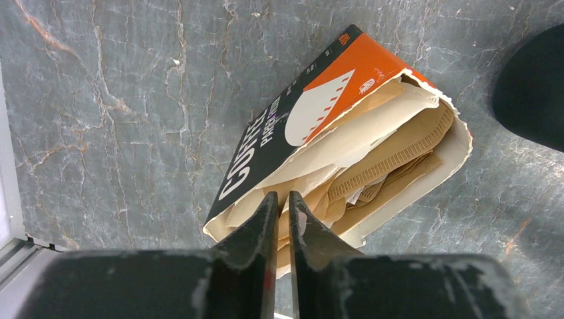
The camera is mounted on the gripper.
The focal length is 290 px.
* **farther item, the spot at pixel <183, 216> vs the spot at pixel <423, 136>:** spot at pixel <183, 216>
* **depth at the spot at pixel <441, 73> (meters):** 0.232
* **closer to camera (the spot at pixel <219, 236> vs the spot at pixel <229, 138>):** spot at pixel <219, 236>
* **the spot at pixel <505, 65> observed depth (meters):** 0.224
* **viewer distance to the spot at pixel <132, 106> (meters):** 0.268
